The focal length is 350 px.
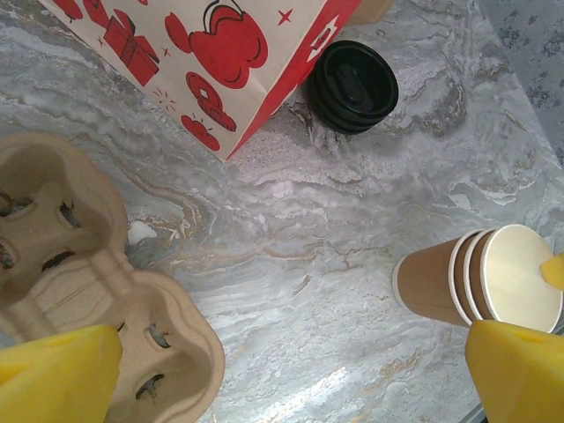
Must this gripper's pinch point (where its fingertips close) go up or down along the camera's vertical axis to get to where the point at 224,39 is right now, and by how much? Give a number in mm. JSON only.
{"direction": "up", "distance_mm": 132}

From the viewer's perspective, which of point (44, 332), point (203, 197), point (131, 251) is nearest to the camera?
point (44, 332)

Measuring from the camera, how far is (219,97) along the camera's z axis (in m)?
0.239

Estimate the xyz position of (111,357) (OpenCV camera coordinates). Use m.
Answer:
(-0.046, 0.038, 0.090)

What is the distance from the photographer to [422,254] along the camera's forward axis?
1.065 feet

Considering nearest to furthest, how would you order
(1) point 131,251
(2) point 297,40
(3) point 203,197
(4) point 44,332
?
1. (2) point 297,40
2. (4) point 44,332
3. (1) point 131,251
4. (3) point 203,197

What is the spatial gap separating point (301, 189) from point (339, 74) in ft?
0.413

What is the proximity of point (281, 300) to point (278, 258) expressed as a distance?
3.8 cm

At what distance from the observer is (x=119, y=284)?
21.8 cm

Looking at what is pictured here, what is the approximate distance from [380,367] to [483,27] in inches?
20.47

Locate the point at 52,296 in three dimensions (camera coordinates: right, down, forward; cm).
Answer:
(-13.7, 4.9, 20.0)

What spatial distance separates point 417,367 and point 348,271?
121 mm

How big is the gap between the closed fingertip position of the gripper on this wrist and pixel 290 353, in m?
0.228

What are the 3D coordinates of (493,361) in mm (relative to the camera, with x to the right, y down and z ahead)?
(50, 36, 82)

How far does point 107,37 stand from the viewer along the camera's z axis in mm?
275

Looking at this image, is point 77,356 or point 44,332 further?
point 44,332

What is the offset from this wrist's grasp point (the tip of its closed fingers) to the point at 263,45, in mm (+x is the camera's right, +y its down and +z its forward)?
(-14, -123, 89)

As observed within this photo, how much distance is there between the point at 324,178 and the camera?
14.05 inches

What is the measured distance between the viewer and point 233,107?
0.784 feet

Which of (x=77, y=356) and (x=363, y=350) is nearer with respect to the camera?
(x=77, y=356)

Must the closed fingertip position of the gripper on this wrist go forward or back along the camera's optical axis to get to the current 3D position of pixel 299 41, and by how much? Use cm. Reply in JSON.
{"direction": "forward", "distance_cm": 7.7}

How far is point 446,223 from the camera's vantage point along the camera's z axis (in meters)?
0.405

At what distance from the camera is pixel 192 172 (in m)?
0.307

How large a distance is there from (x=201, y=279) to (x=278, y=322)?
3.08 inches

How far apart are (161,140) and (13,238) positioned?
0.431 feet

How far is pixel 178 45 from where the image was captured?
0.221m

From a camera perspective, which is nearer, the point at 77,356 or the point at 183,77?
the point at 77,356
